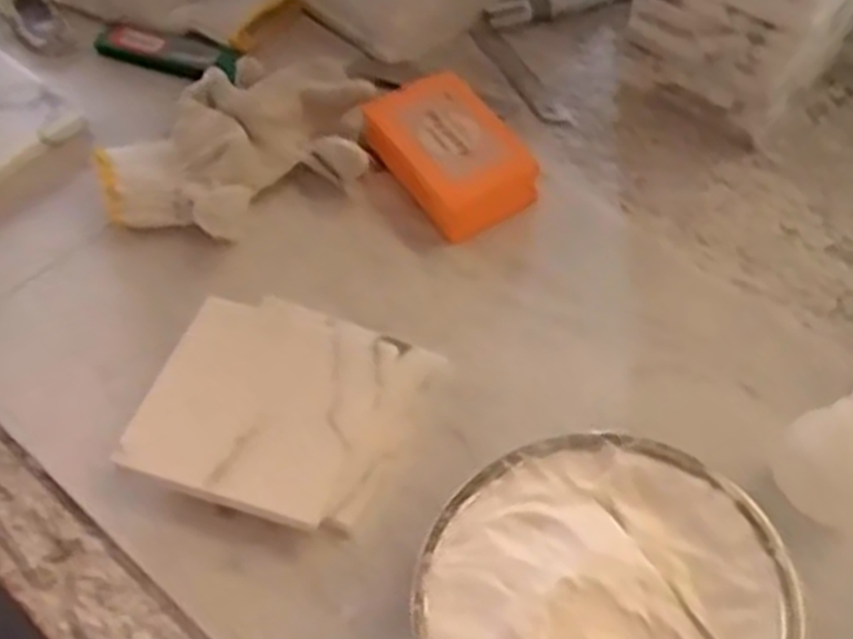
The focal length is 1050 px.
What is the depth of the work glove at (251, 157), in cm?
58.7
